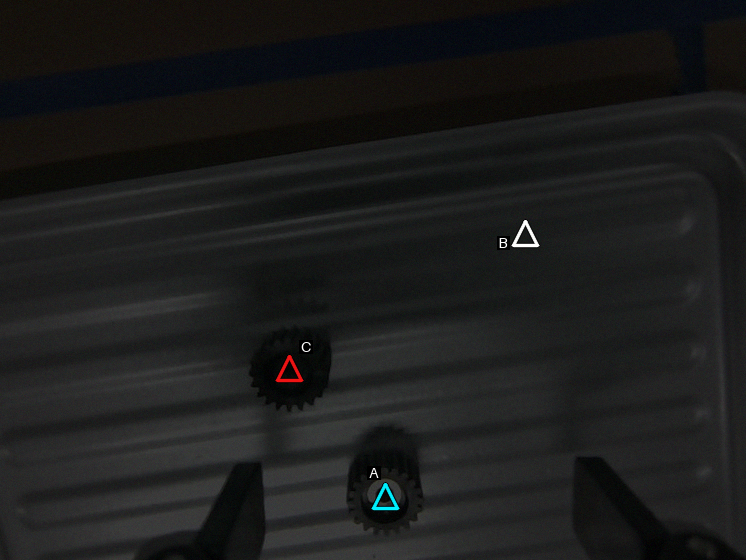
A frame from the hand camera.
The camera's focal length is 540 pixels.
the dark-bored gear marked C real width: 2.1 cm
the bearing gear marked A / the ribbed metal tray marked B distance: 8.2 cm
